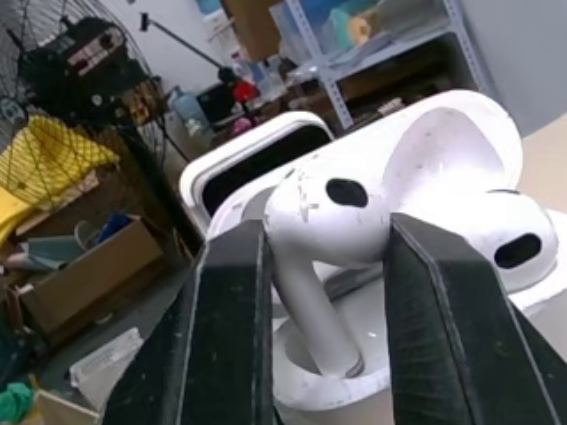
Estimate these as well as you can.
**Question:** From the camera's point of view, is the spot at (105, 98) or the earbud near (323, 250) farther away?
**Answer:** spot at (105, 98)

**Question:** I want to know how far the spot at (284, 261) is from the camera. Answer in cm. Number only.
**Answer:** 10.5

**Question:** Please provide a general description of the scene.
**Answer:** Two dark gripper fingers hold an earbud above its open charging case, while another earbud rests nearby. The background is a cluttered room containing a wire-guarded fan, a shelving unit and various boxes.

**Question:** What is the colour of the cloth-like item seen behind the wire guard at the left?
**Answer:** The cloth-like item is yellow.

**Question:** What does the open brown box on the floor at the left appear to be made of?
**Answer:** The box appears to be made of cardboard.

